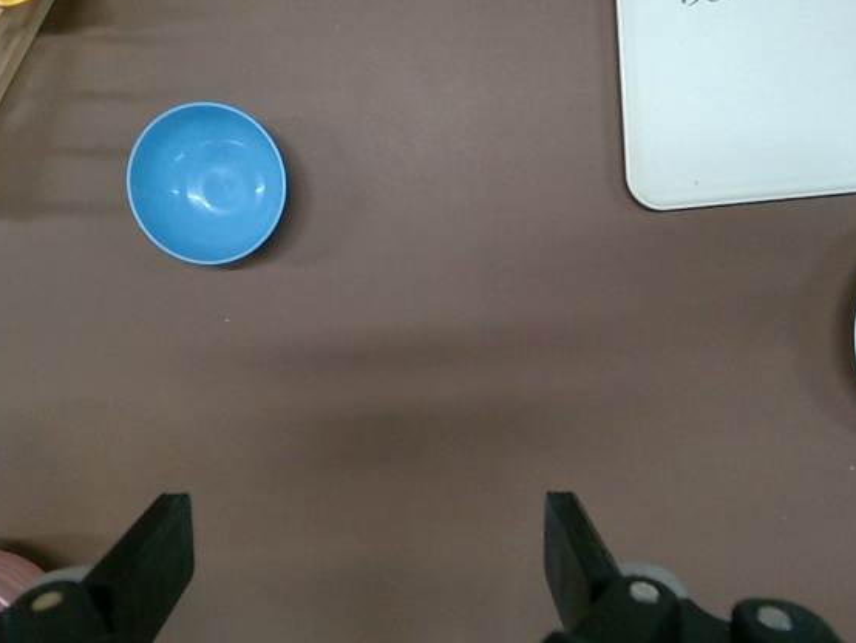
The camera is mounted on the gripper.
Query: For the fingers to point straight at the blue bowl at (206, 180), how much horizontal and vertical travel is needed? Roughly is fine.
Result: 7 inches to the left; 5 inches up
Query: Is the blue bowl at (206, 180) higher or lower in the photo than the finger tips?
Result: higher
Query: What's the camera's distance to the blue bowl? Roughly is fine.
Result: 21 inches
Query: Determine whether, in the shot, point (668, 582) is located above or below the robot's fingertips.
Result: below
